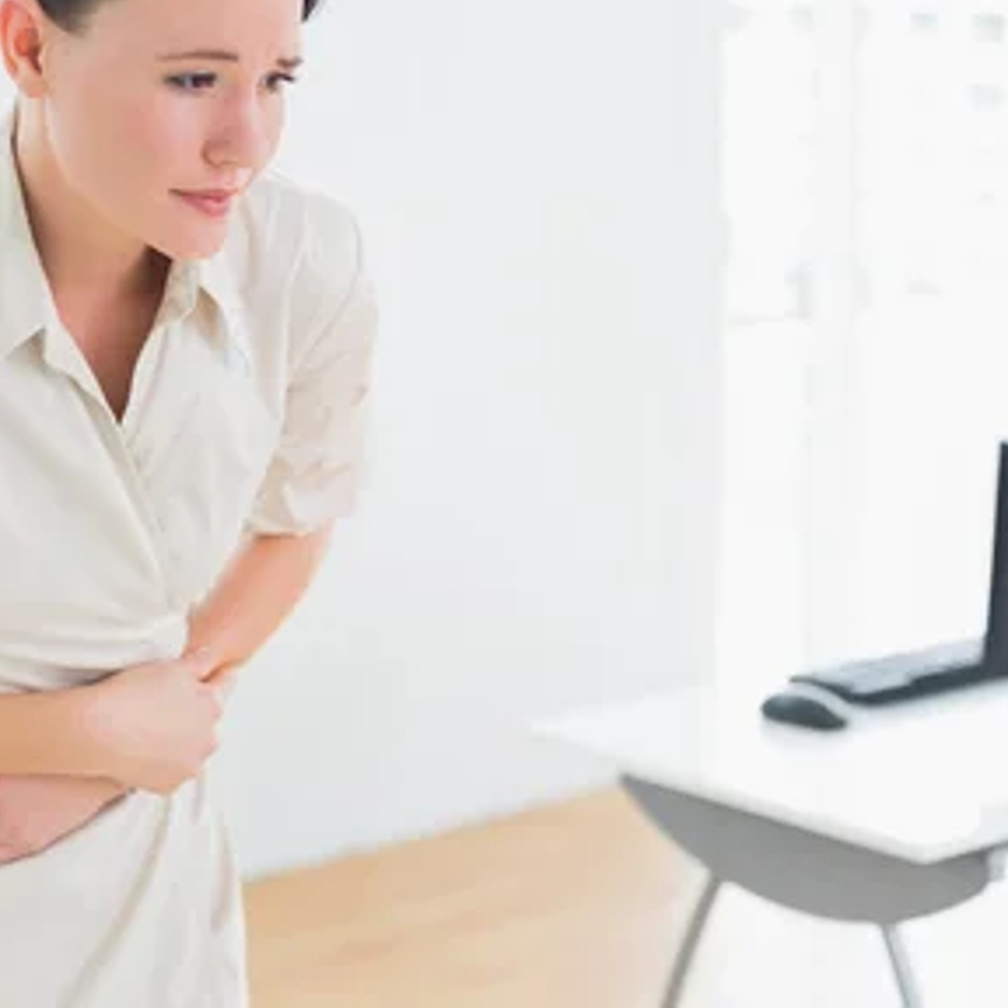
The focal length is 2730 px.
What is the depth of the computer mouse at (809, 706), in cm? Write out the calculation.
Edges: (759, 704), (849, 724)
Physical span ~ 10.7 cm
Span in pixels = sqrt((849 - 759)**2 + (724 - 704)**2) = 92 px
Distance = focal length * physical span / span in pixels = 2730 * 10.7 / 92 = 317.5 cm
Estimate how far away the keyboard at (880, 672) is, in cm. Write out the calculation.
Edges: (790, 683), (982, 649)
Physical span ~ 23.7 cm
Span in pixels = sqrt((982 - 790)**2 + (683 - 649)**2) = 195 px
Distance = focal length * physical span / span in pixels = 2730 * 23.7 / 195 = 331.8 cm
